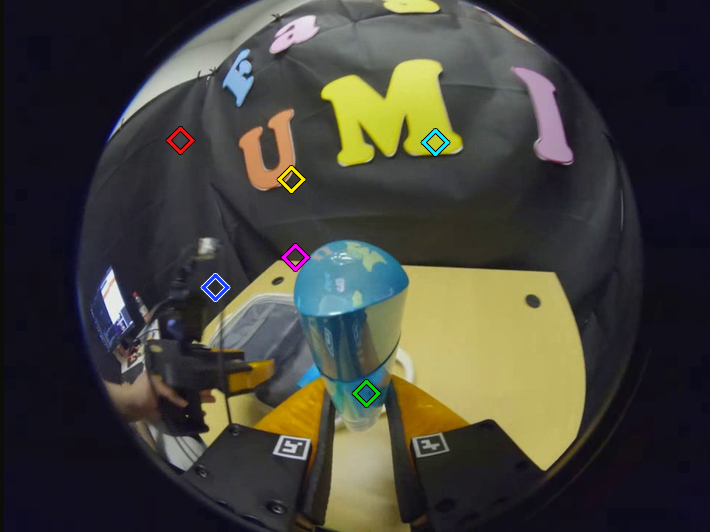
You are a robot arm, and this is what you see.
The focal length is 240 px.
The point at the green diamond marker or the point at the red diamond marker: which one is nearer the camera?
The nearer one is the point at the green diamond marker.
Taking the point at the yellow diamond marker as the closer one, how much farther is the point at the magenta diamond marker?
0.151 metres, approximately.
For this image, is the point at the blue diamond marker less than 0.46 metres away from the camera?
no
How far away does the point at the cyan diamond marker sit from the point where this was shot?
Estimated at 0.558 metres.
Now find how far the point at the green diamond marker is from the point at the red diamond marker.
roughly 1.031 metres
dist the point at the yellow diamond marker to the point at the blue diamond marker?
0.599 metres
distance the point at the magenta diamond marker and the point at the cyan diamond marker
About 0.662 metres, straight-line.
